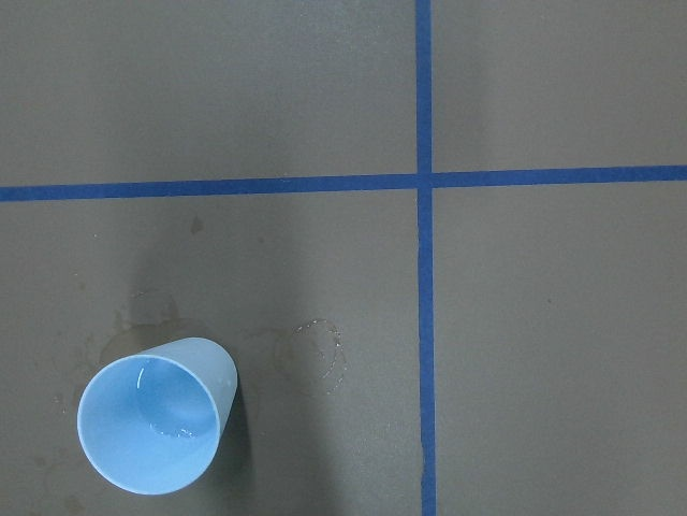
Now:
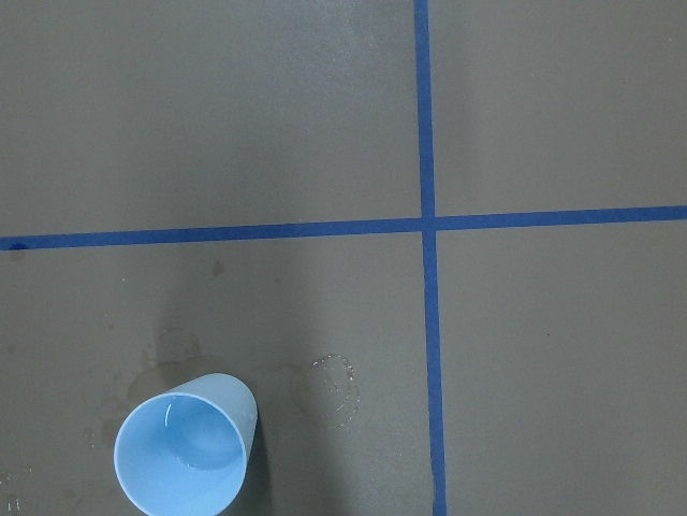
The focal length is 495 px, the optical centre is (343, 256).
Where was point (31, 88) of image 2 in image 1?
out of view
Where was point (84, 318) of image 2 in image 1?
[53, 276]
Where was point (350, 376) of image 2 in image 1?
[337, 343]
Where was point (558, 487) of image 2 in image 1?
[554, 462]
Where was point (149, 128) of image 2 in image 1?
[122, 70]
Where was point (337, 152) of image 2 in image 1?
[327, 100]
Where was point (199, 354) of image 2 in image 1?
[176, 316]
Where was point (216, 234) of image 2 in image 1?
[194, 188]
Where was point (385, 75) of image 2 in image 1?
[381, 15]
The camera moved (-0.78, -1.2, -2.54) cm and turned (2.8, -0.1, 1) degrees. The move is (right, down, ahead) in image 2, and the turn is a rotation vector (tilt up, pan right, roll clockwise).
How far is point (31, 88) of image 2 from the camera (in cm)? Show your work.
Match in image 1: out of view, so can't triangulate
Depth ≈ 36.2 cm
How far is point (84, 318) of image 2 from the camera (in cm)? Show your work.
Match in image 1: (53, 276)
Lens distortion: small
With the camera's turn undone = (53, 276) rotated by (-2.8, 0.1, -1) degrees = (54, 305)
Disparity in x = 54 - 84 = -30 px
Pixels from centre = 54 - 343 = -289 px
Depth = (focal length × move right - pixels from centre × move ahead) / disparity = (495 × (-0.78) - (-289) × (-2.54)) / (-30) = (-386.1 - 734.06) / (-30) = -1120.16 / (-30) = 37.3 cm
